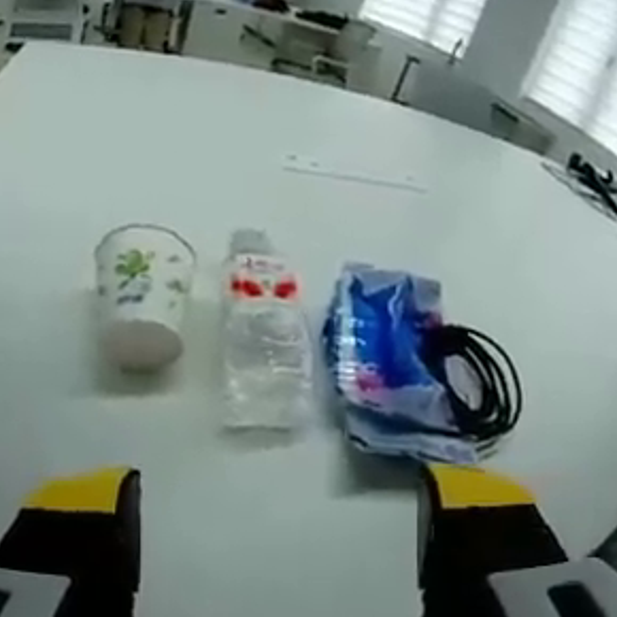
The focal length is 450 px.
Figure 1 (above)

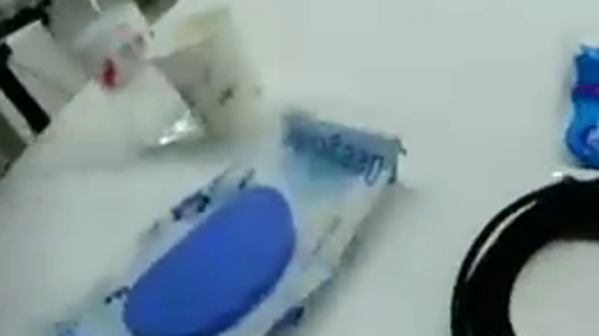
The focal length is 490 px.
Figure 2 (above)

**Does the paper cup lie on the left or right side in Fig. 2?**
left

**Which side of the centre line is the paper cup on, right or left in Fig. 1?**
left

